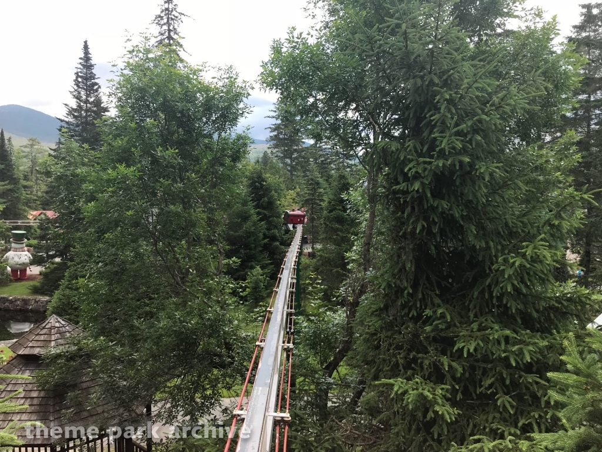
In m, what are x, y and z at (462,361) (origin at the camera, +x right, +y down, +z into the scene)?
(1.80, 1.51, 3.74)

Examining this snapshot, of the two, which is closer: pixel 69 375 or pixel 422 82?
pixel 422 82

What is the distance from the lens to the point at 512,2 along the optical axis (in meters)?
5.06

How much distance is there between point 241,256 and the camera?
18.0m

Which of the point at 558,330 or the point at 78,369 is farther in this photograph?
the point at 78,369

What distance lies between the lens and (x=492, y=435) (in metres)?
3.32

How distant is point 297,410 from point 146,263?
374 cm

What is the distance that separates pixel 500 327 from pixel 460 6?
4747 mm

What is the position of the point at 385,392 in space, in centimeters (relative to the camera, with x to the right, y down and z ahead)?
(106, 209, 419)

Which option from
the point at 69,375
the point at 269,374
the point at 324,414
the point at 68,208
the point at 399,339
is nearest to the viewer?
the point at 269,374

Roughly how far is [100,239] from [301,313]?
7514mm

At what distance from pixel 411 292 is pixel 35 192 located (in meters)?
45.5

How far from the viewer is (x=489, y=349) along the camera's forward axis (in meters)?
3.49

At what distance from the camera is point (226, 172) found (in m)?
7.46

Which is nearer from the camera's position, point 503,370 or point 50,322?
point 503,370

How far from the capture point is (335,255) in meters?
17.0

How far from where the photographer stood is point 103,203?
5.63 meters

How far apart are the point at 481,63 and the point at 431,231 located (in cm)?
201

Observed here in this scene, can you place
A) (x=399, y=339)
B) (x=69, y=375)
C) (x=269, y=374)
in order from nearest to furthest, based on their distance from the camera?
(x=269, y=374)
(x=399, y=339)
(x=69, y=375)

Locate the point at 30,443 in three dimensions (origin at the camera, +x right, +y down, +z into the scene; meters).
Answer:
(-4.56, 3.67, 5.65)

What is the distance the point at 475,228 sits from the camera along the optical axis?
156 inches

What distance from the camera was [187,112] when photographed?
6.75 meters

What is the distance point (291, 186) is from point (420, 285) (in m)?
31.0
